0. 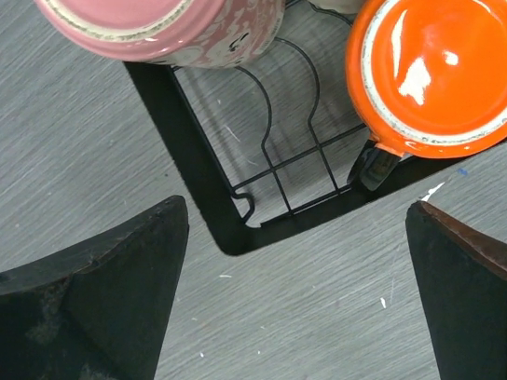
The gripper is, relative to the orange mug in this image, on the left.
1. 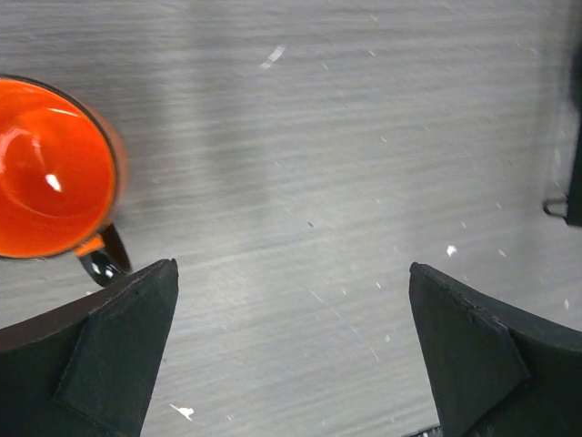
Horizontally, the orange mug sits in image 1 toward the left.
